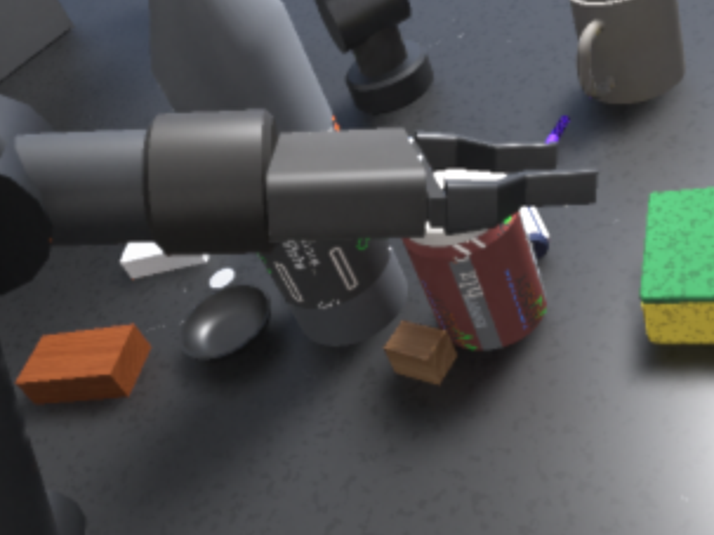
(1) distance the block at [86, 366] and the sponge at [703, 265]
No need to be exact. Say it as you would aloud.
Solution: Forty-five centimetres
(2) distance the surface at [246, 522] and the surface at [22, 349]
No need to be exact. Say it as you would aloud.
Solution: Thirty-five centimetres
(3) distance the surface at [684, 295] and the surface at [441, 354]
No need to be exact. Say it as you would aloud.
Solution: Fifteen centimetres
(4) distance the surface at [38, 392] and the surface at [361, 258]
No need to be exact. Say it as you would aloud.
Solution: Thirty-one centimetres
(5) camera distance: the surface at [22, 349] less than the block at [86, 366]?
Solution: No
